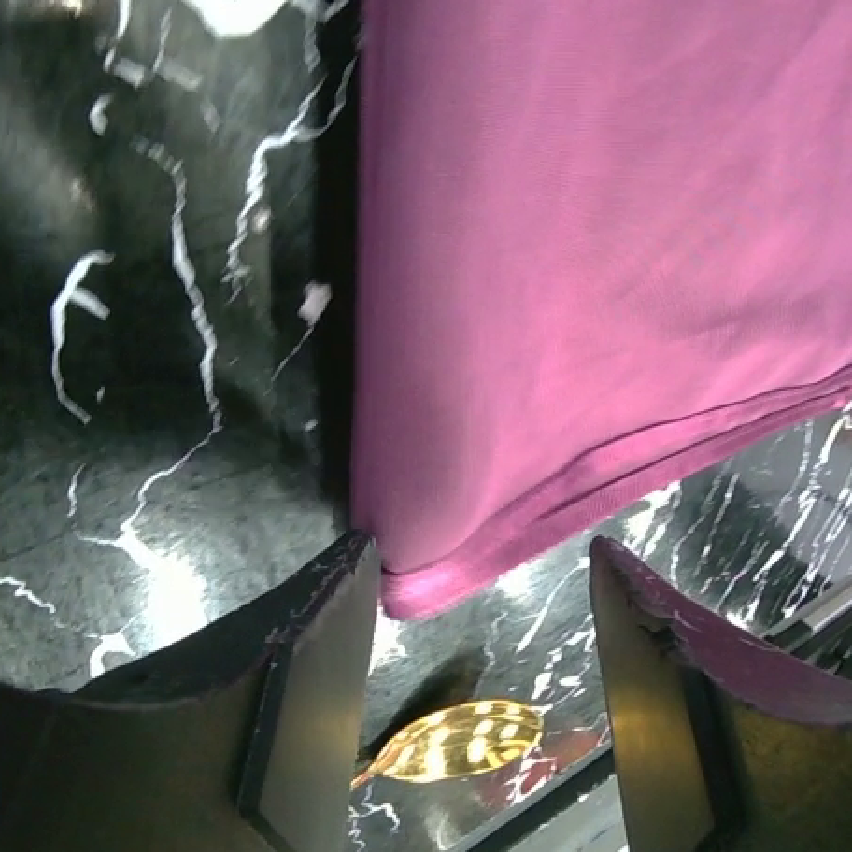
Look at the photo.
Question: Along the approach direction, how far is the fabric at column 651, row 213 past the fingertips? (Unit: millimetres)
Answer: 70 millimetres in the pointing direction.

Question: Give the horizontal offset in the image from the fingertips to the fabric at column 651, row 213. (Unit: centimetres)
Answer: About 3.7 centimetres to the right.

